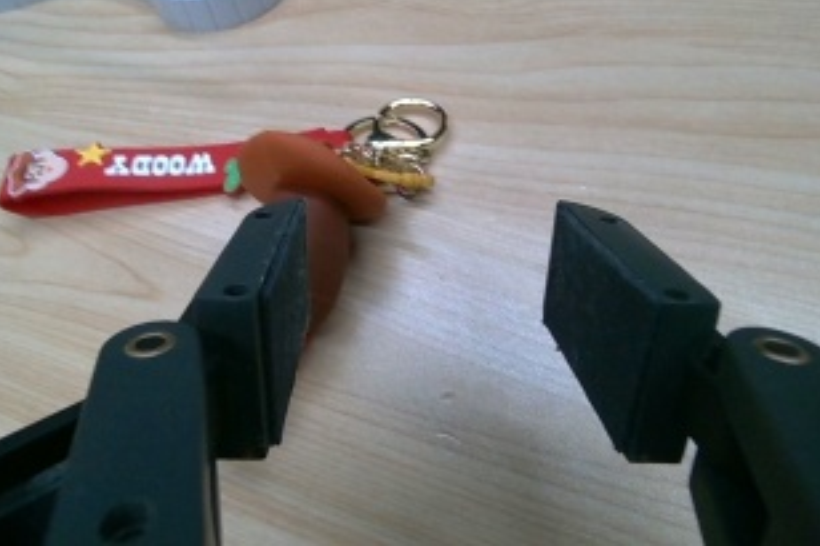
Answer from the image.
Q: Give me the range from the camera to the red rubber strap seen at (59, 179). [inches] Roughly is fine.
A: About 7 in.
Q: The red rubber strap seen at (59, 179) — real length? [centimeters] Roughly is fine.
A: About 7 cm.
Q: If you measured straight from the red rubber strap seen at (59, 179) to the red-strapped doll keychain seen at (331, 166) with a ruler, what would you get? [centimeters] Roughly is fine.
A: About 9 cm.
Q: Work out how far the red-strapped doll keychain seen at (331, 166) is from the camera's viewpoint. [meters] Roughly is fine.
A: About 0.14 m.
